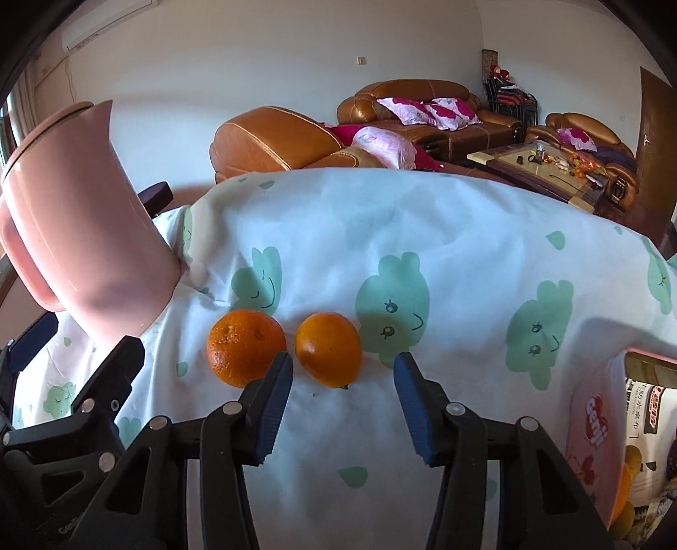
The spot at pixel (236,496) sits 1.6 in from the camera.
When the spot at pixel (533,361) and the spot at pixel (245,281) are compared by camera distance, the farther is the spot at pixel (245,281).
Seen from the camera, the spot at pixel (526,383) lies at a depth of 4.2 in.
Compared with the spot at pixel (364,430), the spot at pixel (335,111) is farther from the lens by 75.4 in.
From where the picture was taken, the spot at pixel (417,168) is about 43.4 in away.
